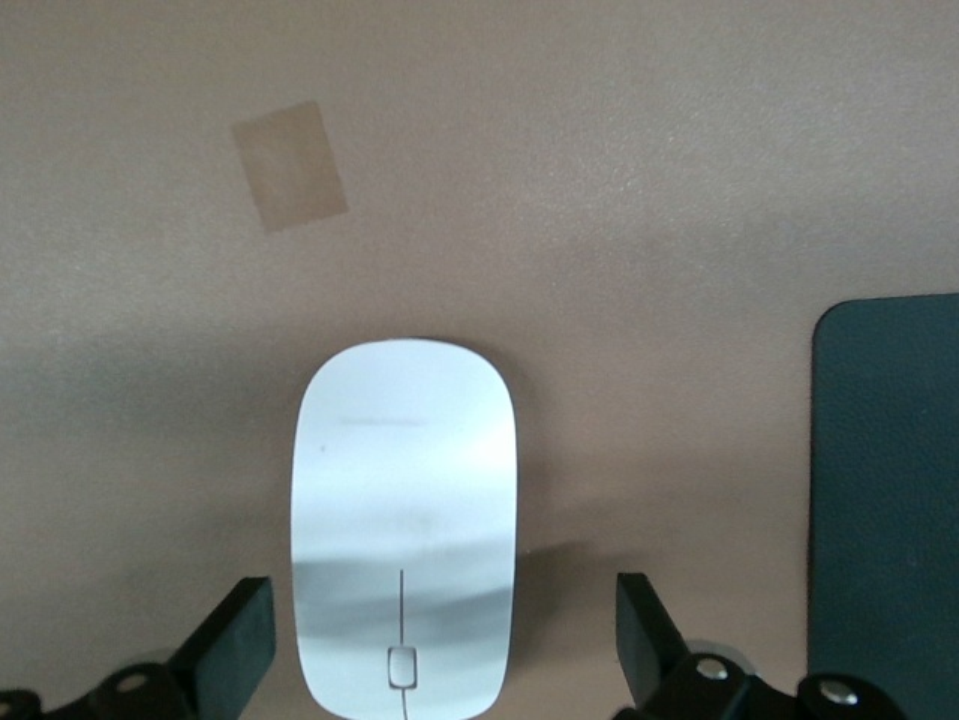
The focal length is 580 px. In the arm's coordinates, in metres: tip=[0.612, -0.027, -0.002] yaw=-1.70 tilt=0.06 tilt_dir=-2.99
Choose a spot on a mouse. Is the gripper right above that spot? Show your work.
Mouse: pixel (405, 525)
Going straight down, the gripper lands at: (447, 586)
Offset right in the picture ~ -0.009 m
Offset up in the picture ~ 0.023 m
Picture right, in the arm's axes = (cos(yaw), sin(yaw)) = (cos(-1.70), sin(-1.70)) = (-0.129, -0.992)
Picture up, in the arm's axes = (-sin(yaw), cos(yaw)) = (0.992, -0.129)
Move = offset right * picture right + offset up * picture up = -0.009 * (-0.129, -0.992) + 0.023 * (0.992, -0.129) = (0.024, 0.006) m
New position = tip + move = (0.612, -0.027) + (0.024, 0.006) = (0.636, -0.021) m
Distance to move = sqrt(0.024**2 + 0.006**2) = 0.025 m
Lined up (within 0.02 m)? 0.025 >= 0.02, so no
